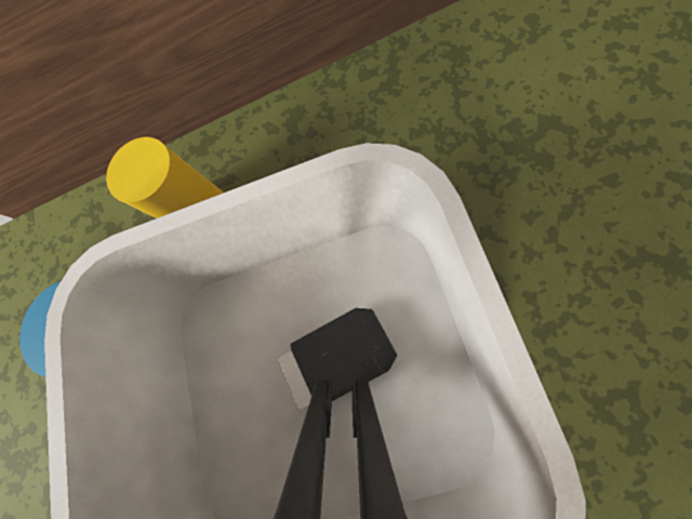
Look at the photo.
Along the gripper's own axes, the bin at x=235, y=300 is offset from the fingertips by 5.5 cm to the left, 2.2 cm up and 4.7 cm forward.
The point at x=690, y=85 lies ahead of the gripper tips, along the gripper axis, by 4.9 cm.
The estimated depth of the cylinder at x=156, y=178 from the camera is 14.2 cm.
